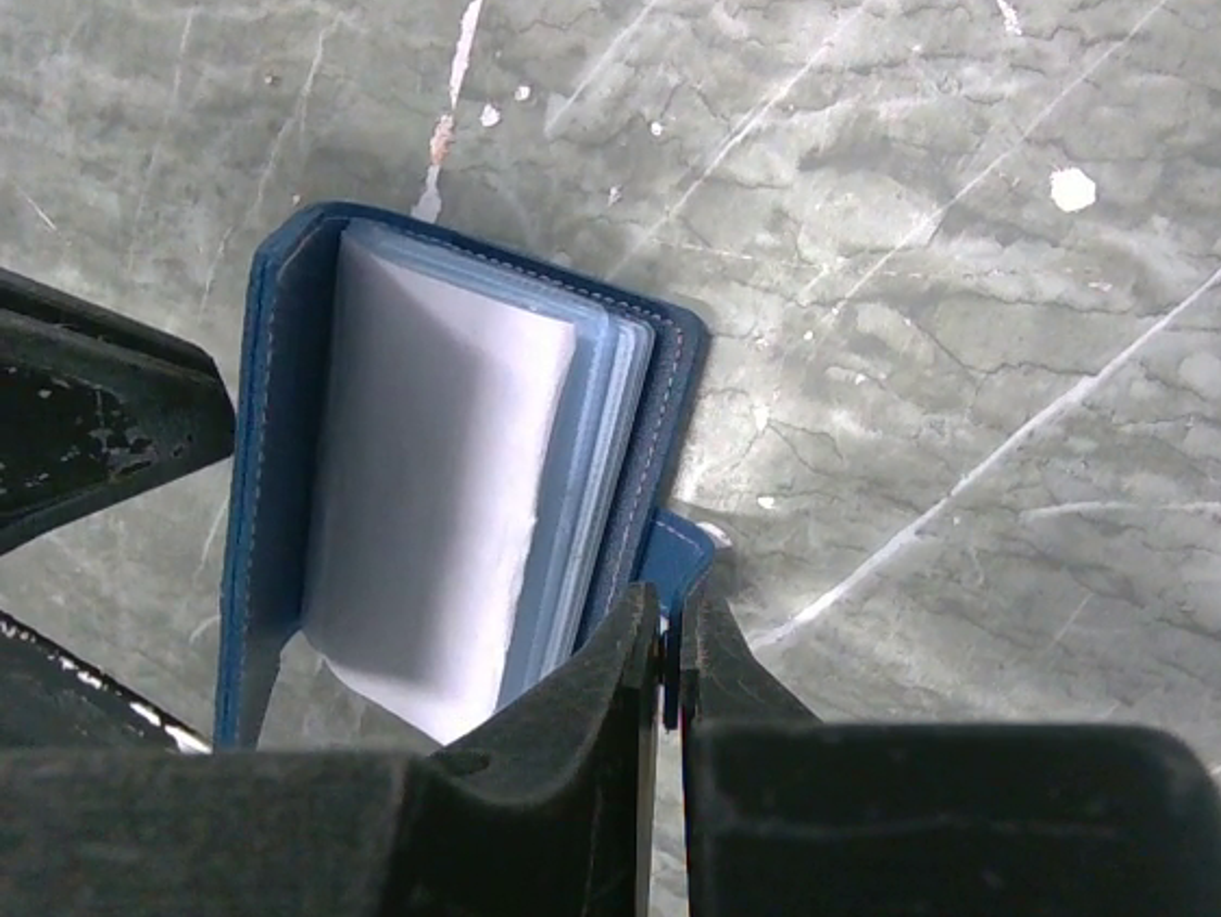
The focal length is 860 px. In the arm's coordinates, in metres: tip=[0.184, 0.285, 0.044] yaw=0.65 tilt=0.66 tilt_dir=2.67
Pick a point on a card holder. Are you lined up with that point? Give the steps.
Card holder: at (648, 542)
Going straight down, the gripper lands at: (748, 537)
Error right in the picture ≈ -0.021 m
Error up in the picture ≈ -0.001 m
Picture right, in the arm's axes = (cos(yaw), sin(yaw)) = (cos(0.65), sin(0.65)) = (0.796, 0.605)
Picture up, in the arm's axes = (-sin(yaw), cos(yaw)) = (-0.605, 0.796)
Move = error right · picture right + error up · picture up = -0.021 · (0.796, 0.605) + (-0.001) · (-0.605, 0.796) = (-0.016, -0.014) m
New position = tip + move = (0.184, 0.285) + (-0.016, -0.014) = (0.168, 0.271) m
Length of the move = √((-0.016)² + (-0.014)²) = 0.021 m
Lined up (within 0.02 m)? 0.021 ≥ 0.02, so no
